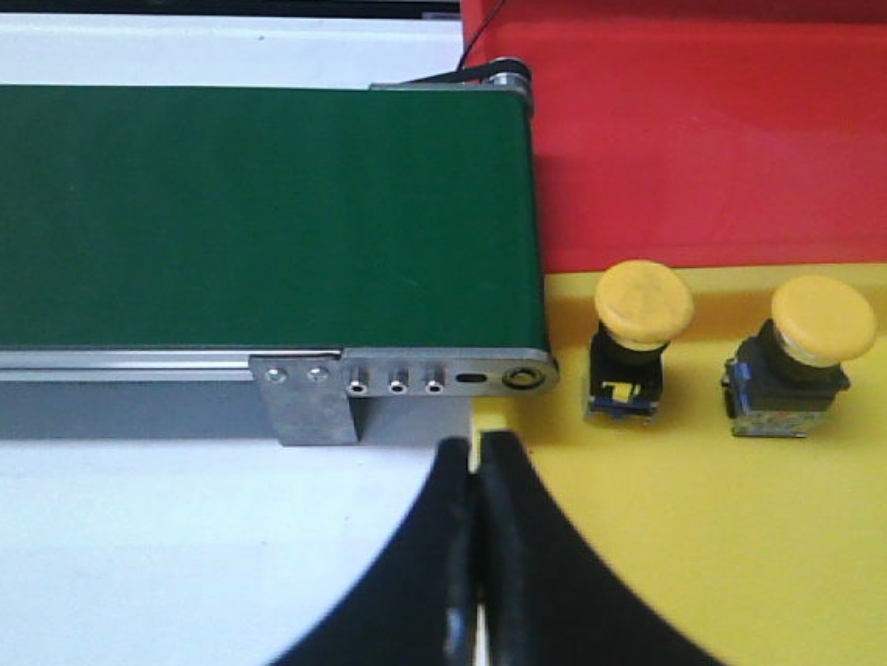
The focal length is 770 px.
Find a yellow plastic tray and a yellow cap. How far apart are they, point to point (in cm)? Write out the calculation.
Yellow plastic tray: pixel (814, 557), depth ≈ 30.5 cm
Yellow cap: pixel (644, 304), depth ≈ 28.6 cm
Difference in the image plane ≈ 12.2 cm
Depth difference = 30.5 − 28.6 = 1.9 cm
Straight-line distance = √(difference in the image plane² + depth difference²) = √(12.2² + 1.9²) = 12.3 cm
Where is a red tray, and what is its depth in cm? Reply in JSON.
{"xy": [738, 116], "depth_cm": 46.9}
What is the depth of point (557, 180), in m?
0.434
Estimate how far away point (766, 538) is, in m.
0.309
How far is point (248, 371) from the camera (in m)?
0.289
